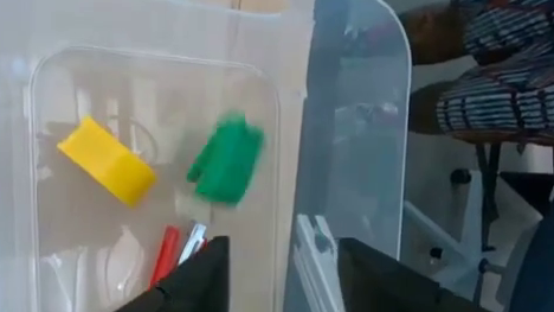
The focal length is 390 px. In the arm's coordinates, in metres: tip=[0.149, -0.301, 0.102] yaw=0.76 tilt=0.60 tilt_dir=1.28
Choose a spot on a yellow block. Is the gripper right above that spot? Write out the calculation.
Yellow block: at (91, 146)
Going straight down, the gripper lands at: (170, 219)
Error right in the image ≈ -0.039 m
Error up in the image ≈ 0.034 m
Image right, in the arm's axes = (cos(yaw), sin(yaw)) = (cos(0.76), sin(0.76)) = (0.725, 0.689)
Image up, in the arm's axes = (-sin(yaw), cos(yaw)) = (-0.689, 0.725)
Move = error right × image right + error up × image up = -0.039 × (0.725, 0.689) + 0.034 × (-0.689, 0.725) = (-0.052, -0.002) m
Target = tip + move = (0.149, -0.301) + (-0.052, -0.002) = (0.097, -0.303) m
Length of the move = √((-0.052)² + (-0.002)²) = 0.052 m
Lined up (within 0.02 m)? 0.052 ≥ 0.02, so no
